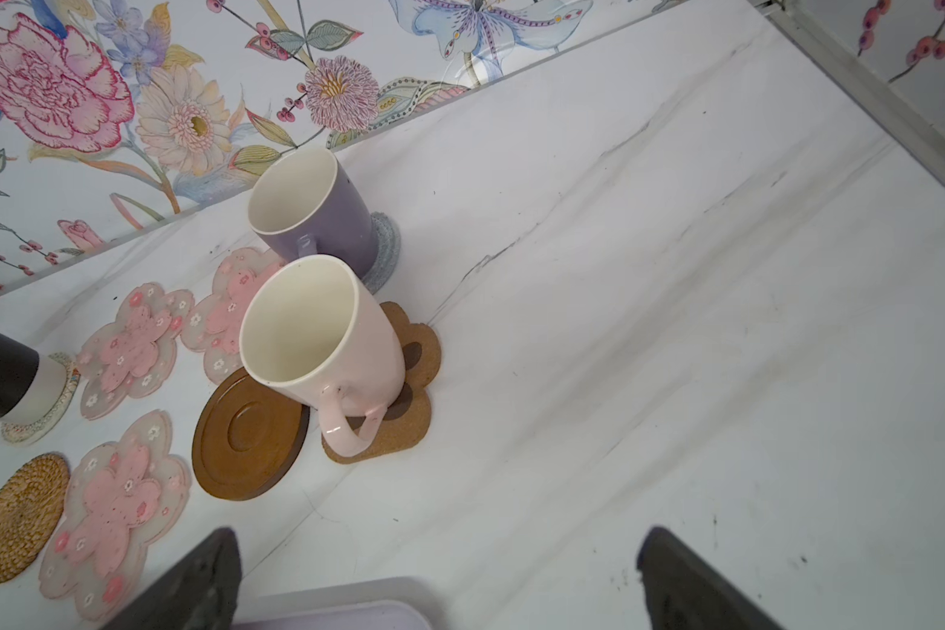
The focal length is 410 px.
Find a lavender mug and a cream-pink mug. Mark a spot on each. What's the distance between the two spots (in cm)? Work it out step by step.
Lavender mug: at (299, 181), depth ≈ 35.6 cm
Cream-pink mug: at (319, 340), depth ≈ 28.9 cm
Gap across the image ≈ 13.2 cm
Depth gap = 35.6 − 28.9 = 6.7 cm
Distance = √(gap across the image² + depth gap²) = √(13.2² + 6.7²) = 14.8 cm
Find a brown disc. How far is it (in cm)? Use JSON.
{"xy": [25, 511], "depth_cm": 39.2}
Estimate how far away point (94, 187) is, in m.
0.553
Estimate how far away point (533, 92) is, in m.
0.421
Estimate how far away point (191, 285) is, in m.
0.471
